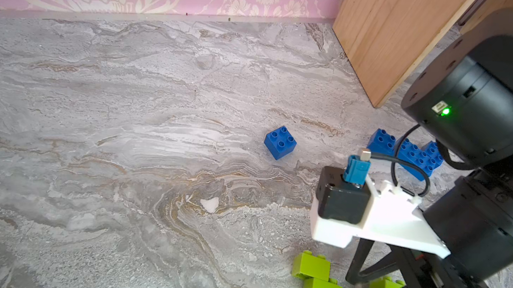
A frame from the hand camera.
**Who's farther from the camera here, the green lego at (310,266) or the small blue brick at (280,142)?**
the small blue brick

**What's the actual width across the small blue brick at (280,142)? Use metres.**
0.036 metres

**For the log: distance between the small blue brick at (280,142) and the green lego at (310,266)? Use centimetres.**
14.9 centimetres

